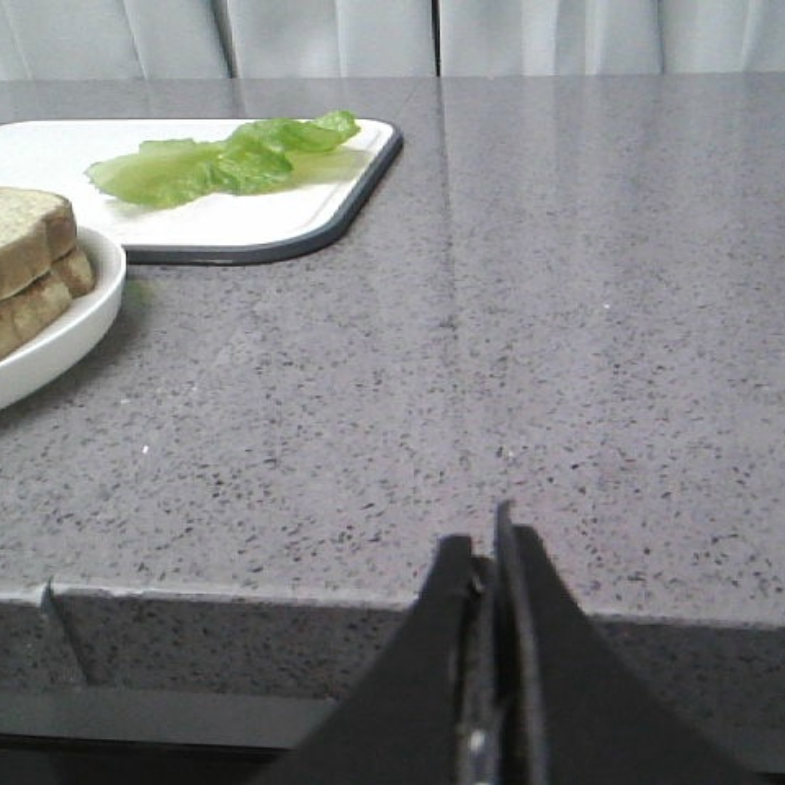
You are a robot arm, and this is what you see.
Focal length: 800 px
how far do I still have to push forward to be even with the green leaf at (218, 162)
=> Roughly 36.7 cm.
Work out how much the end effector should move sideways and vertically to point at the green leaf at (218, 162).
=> 15.0 cm left, then 2.3 cm up.
